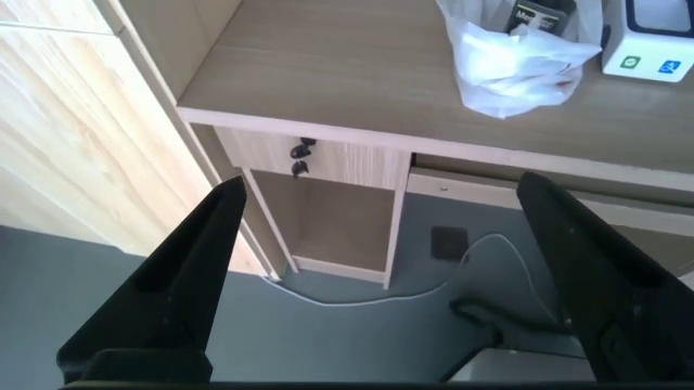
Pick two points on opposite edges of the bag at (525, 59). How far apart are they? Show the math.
True size: about 14.3 cm
Opposite edges: (454, 59), (589, 59)
Apparent size = 589 - 454 = 135 px
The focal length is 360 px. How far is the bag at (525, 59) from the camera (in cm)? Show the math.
Depth = focal length * true size / apparent size = 360 * 14.3 / 135 = 38.1 cm
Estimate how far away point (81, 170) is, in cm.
60.1
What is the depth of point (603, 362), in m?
0.086
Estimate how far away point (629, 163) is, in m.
0.391
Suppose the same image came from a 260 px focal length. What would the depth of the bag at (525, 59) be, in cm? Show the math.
Depth = focal length * true size / apparent size = 260 * 14.3 / 135 = 27.5 cm
